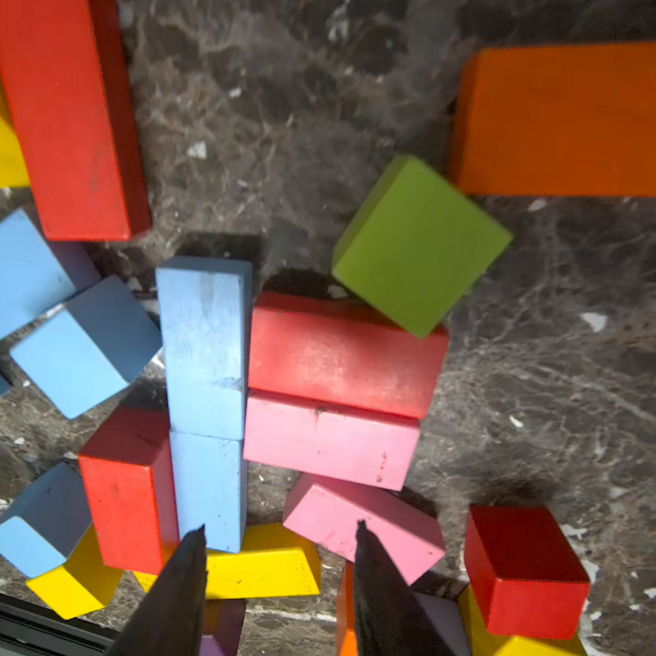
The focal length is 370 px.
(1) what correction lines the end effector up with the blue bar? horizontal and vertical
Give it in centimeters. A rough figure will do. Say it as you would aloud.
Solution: Left by two centimetres and up by three centimetres
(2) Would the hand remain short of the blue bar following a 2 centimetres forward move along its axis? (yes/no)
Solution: Yes
